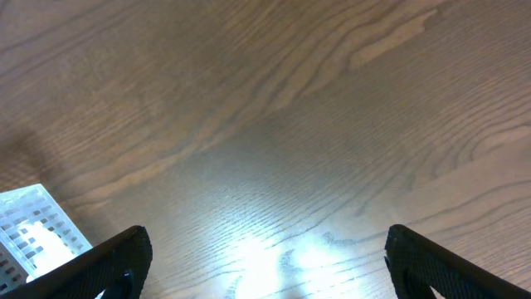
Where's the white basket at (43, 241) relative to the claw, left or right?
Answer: Left
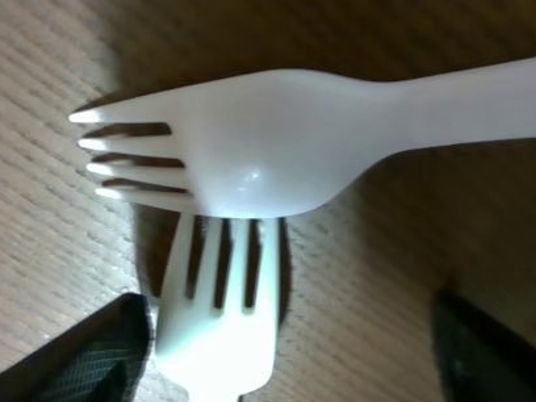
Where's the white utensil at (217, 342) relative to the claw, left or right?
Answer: Left
